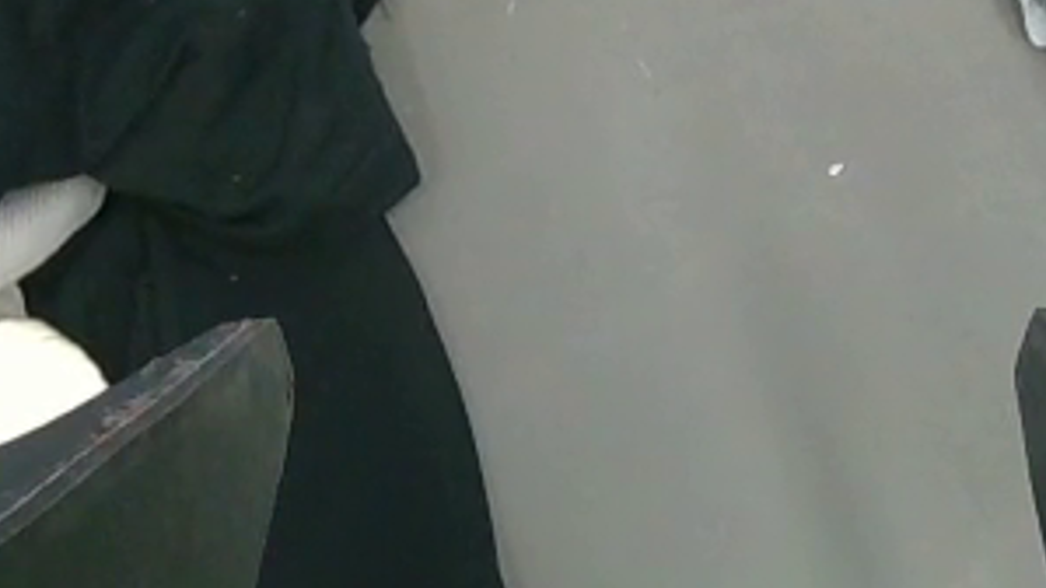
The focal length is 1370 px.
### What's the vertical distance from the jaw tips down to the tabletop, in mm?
194

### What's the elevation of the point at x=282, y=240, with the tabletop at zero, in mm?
18

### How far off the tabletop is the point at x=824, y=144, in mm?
0

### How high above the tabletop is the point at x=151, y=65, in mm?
52

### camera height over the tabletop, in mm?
340

